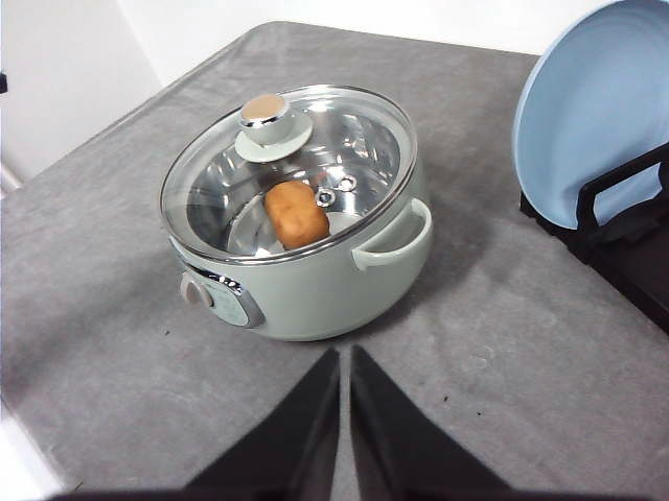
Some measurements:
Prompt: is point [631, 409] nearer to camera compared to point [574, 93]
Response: Yes

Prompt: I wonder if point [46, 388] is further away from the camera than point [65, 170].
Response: No

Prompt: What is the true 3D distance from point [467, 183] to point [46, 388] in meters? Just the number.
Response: 0.512

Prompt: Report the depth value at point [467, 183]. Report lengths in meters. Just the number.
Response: 0.557

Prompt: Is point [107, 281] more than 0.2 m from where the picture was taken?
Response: Yes

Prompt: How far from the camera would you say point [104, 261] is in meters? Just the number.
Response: 0.611

